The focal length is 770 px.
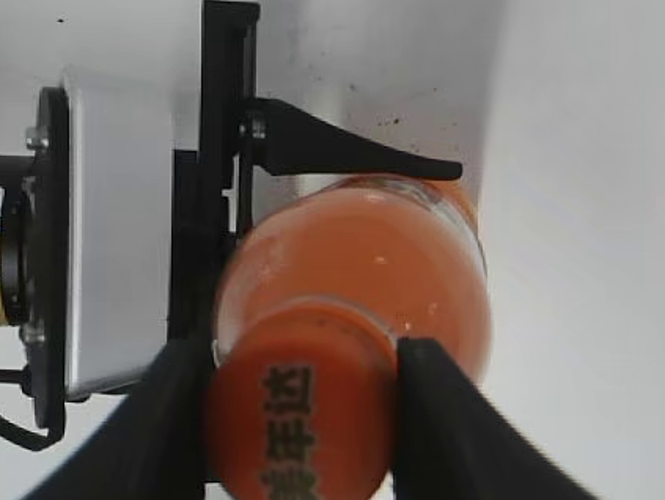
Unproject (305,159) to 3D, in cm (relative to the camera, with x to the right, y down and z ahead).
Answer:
(-0.9, -2.9, 24.6)

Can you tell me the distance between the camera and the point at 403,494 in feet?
0.363

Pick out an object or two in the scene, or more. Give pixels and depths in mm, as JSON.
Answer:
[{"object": "cap", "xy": [296, 430], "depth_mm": 106}]

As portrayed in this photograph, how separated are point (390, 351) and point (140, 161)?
3.31 inches

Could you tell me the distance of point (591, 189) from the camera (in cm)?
33.2

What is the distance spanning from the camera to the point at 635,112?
0.325 meters

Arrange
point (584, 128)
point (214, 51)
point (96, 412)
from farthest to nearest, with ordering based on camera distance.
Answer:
1. point (96, 412)
2. point (584, 128)
3. point (214, 51)

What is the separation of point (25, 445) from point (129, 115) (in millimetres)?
177

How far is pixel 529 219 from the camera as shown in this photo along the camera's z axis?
1.109 feet

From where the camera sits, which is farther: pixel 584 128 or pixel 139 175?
pixel 584 128

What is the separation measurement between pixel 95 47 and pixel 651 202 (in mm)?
259

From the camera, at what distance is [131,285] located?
0.172m

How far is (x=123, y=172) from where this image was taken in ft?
0.551

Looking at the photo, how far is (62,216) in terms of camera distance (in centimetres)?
16.9

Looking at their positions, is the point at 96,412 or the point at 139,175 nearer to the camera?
the point at 139,175

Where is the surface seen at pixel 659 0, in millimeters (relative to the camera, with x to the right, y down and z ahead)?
(133, -101, 318)

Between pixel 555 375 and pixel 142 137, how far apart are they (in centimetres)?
23.6

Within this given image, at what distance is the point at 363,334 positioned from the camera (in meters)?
0.111
